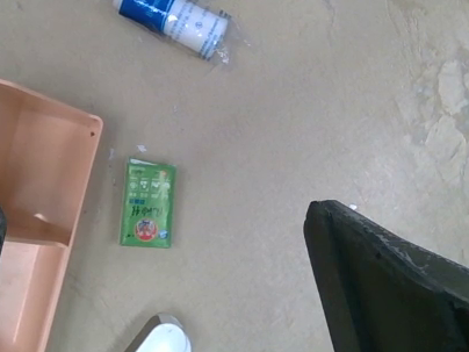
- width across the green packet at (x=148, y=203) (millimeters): 33
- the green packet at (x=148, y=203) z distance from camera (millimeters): 338
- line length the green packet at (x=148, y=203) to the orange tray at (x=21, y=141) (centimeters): 9.8
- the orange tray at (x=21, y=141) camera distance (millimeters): 346
